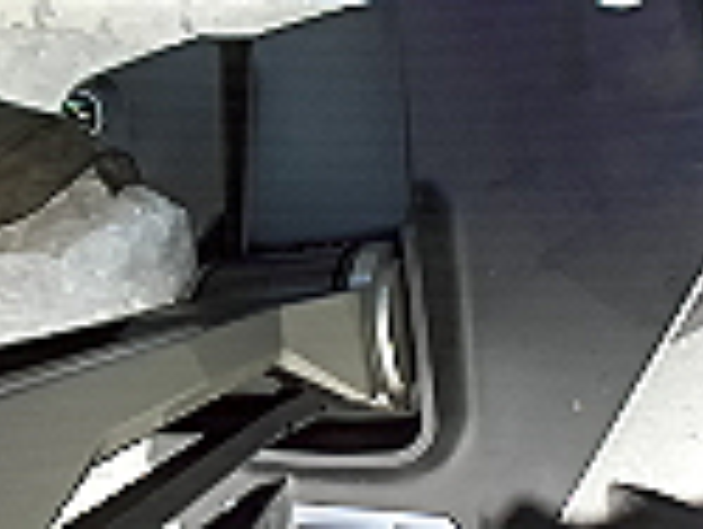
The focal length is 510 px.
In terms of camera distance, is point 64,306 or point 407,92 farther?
point 407,92

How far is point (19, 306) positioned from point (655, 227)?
1.323ft

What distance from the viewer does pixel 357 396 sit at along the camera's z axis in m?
0.335

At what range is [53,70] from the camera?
893 millimetres

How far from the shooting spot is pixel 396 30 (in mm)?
451

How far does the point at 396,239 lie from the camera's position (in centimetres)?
41.9

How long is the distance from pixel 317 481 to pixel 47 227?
0.906 feet

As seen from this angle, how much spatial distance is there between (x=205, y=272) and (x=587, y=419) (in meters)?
0.309

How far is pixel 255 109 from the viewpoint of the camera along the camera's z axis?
0.515 m

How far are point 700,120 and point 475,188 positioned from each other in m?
0.158

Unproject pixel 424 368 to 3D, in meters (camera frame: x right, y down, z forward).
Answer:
(0.056, 0.080, 0.386)

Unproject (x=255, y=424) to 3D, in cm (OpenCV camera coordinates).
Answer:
(-4.8, 8.1, 26.1)

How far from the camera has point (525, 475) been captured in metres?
0.371

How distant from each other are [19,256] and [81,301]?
4.3 centimetres

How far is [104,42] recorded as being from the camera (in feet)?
2.795

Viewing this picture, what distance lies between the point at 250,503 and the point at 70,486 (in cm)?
8.9

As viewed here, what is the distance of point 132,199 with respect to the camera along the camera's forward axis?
1.169ft

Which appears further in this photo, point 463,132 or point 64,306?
point 463,132

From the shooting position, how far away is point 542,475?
0.367 meters

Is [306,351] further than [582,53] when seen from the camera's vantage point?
No

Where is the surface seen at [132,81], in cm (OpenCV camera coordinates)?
(-22.4, -18.8, 53.4)
